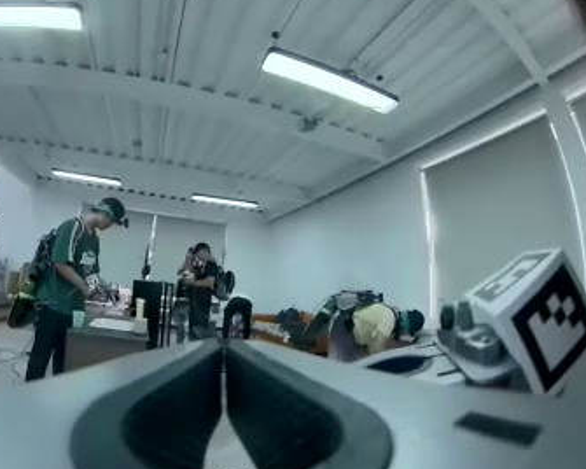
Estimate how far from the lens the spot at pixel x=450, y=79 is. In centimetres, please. 212.3 centimetres
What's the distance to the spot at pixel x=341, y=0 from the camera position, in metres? 1.399 metres
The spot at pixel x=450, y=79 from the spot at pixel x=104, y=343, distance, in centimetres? 332.6 centimetres
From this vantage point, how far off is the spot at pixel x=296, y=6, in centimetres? 142.0 centimetres
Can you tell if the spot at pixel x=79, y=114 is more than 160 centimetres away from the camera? yes
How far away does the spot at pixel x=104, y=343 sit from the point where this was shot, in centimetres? 116.6 centimetres
